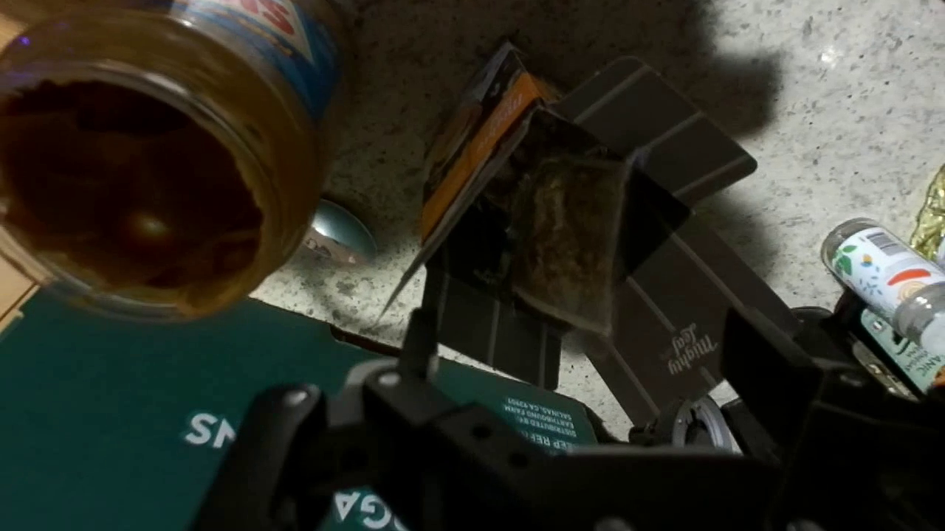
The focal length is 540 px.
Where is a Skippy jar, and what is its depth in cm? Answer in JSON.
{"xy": [175, 96], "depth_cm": 14.2}
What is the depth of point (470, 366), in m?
0.457
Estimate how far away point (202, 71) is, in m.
0.153
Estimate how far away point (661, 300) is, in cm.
24.1
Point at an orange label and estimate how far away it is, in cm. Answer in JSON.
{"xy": [526, 91], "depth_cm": 22.0}
